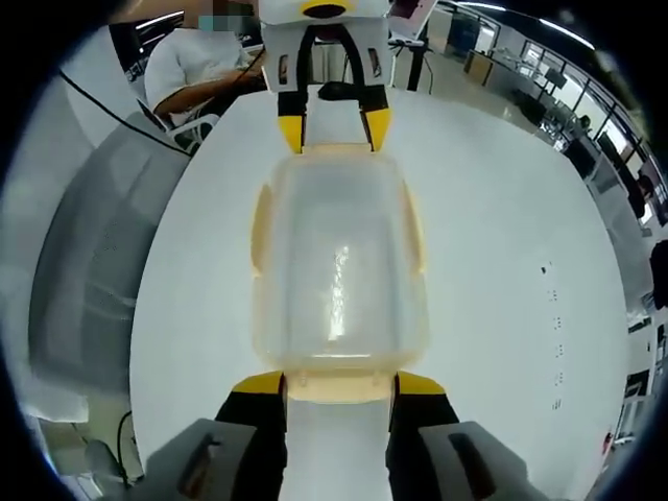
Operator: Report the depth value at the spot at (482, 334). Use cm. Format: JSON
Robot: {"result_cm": 19.4}
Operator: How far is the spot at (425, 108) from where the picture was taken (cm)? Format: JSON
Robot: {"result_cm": 36.8}
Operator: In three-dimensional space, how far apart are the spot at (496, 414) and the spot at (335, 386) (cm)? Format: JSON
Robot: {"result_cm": 21.6}
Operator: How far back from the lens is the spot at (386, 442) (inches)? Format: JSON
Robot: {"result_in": 6.2}
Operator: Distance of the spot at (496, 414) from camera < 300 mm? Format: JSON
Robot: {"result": true}
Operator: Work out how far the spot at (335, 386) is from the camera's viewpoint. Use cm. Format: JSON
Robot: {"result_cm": 10.6}
